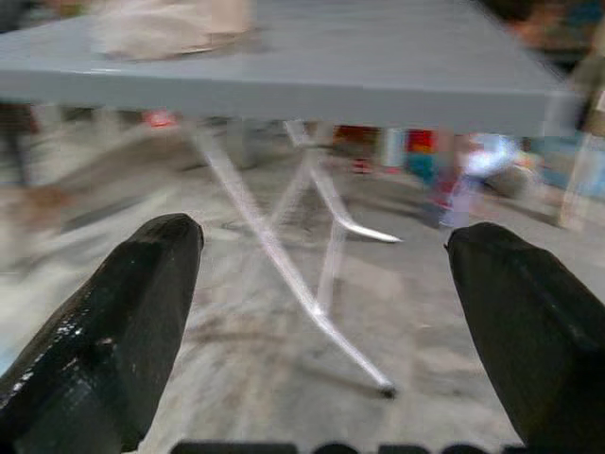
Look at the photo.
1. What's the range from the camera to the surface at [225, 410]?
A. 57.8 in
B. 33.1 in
B
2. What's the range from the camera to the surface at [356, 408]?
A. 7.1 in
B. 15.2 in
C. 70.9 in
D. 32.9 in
D
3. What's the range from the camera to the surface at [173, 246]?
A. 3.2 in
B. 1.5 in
A
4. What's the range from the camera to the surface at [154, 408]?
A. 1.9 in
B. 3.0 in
B
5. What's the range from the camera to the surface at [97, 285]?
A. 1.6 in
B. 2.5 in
B
